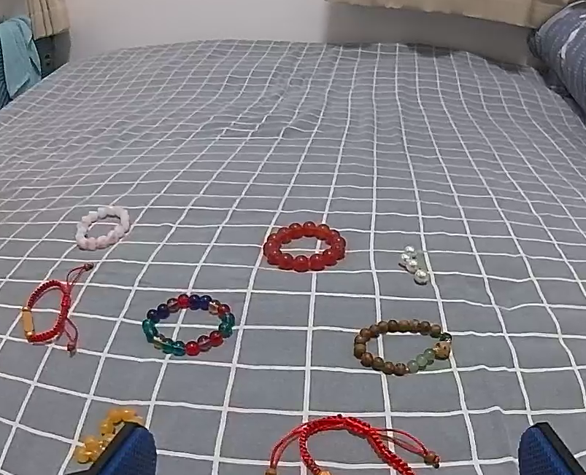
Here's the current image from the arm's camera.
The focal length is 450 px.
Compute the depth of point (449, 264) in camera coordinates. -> Roughly 15.3 in.
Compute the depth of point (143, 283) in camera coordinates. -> Roughly 14.5 in.
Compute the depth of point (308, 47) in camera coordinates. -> Roughly 45.9 in.
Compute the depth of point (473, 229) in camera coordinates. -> Roughly 17.6 in.
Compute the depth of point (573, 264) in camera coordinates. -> Roughly 15.2 in.
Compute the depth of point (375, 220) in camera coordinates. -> Roughly 18.2 in.
